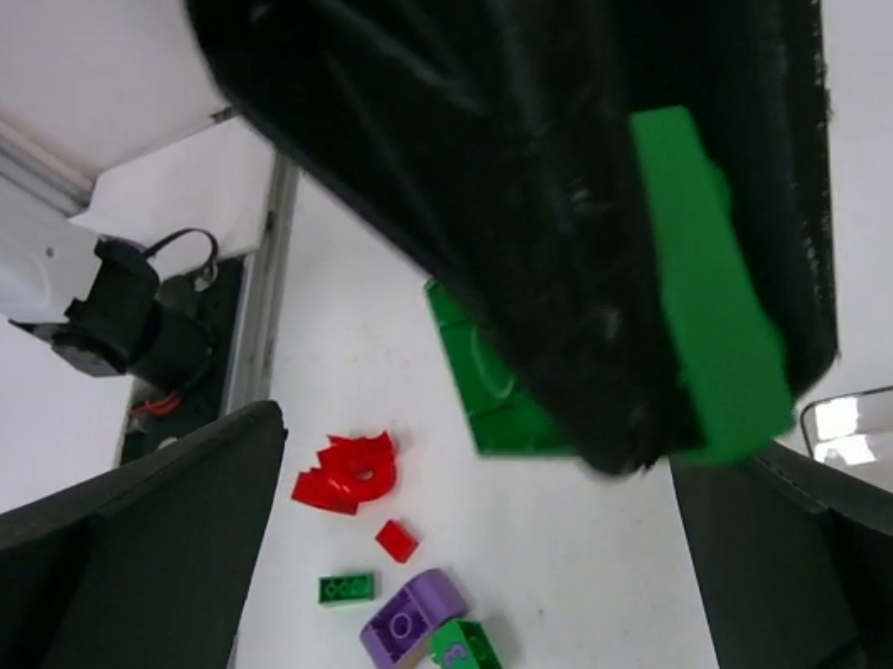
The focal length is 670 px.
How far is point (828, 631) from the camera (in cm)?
7.7
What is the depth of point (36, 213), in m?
0.405
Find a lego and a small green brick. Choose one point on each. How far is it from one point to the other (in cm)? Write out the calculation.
Lego: pixel (398, 632), depth ≈ 37.5 cm
Small green brick: pixel (462, 649), depth ≈ 34.6 cm
Gap across the image ≈ 3.8 cm
Depth gap = 37.5 - 34.6 = 2.9 cm
Distance = √(gap across the image² + depth gap²) = √(3.8² + 2.9²) = 4.8 cm
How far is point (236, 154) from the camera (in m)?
0.690
